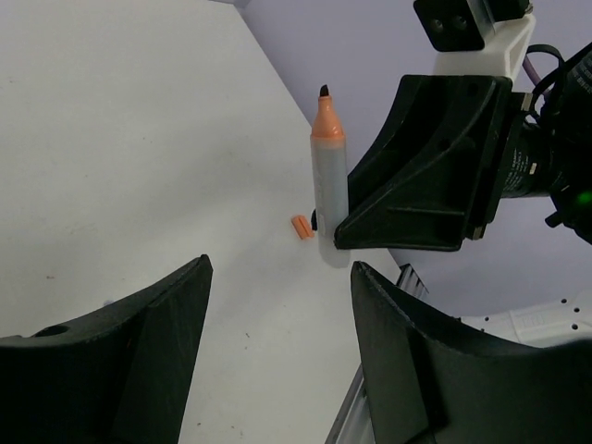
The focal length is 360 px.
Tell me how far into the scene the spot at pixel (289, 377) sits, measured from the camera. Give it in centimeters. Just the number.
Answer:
48
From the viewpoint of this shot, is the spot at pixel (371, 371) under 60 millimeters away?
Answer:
No
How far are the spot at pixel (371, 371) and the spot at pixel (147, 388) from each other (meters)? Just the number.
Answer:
0.06
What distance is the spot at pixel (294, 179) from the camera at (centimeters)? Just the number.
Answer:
67
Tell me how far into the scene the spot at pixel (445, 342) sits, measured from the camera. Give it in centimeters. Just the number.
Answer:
7
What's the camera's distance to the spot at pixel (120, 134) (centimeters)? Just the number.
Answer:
43
